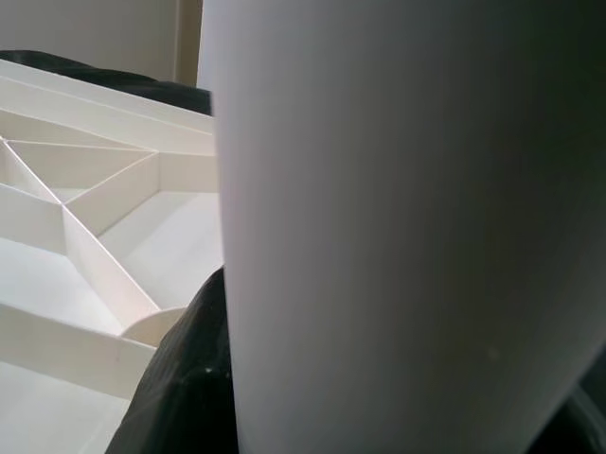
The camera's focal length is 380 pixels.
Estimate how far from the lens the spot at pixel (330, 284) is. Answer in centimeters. 5.6 cm
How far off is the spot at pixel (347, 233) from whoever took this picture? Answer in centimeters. 5.4 cm
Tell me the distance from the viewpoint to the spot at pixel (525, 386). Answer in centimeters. 6.2 cm
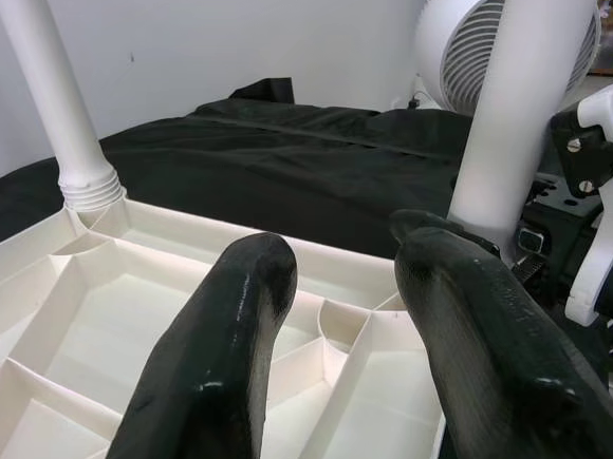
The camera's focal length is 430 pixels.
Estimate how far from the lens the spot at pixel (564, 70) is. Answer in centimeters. 20.3 cm
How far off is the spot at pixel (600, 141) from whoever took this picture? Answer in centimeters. 18.5 cm
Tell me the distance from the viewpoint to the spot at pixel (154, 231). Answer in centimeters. 37.7 cm
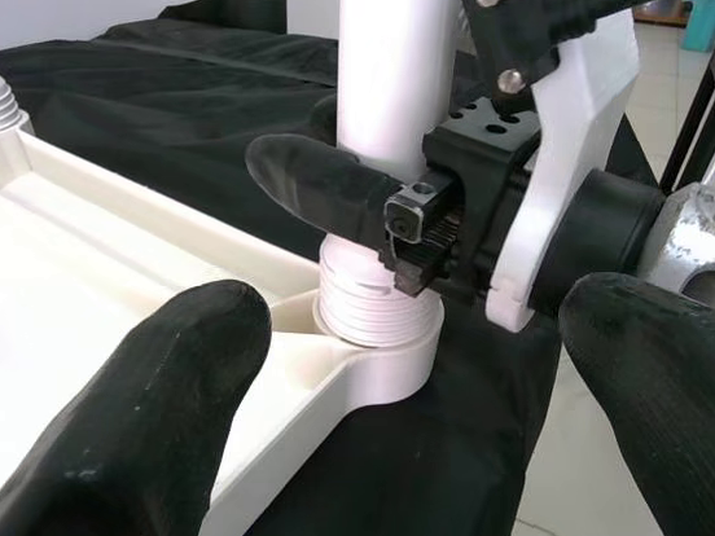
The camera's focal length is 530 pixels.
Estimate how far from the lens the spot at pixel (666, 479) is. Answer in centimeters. 6.9 cm
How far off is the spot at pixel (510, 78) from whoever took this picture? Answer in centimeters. 11.8 cm
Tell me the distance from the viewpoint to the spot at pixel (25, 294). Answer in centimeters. 28.2 cm
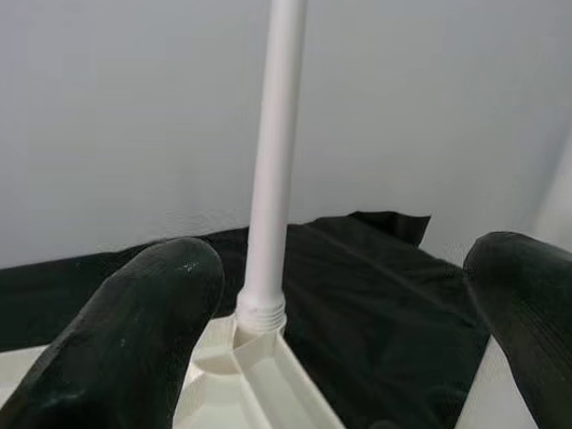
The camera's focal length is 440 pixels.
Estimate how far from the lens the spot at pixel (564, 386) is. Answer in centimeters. 6.6 cm
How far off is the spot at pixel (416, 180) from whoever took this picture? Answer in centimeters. 85.5 cm
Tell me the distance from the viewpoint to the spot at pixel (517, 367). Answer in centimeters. 7.9 cm
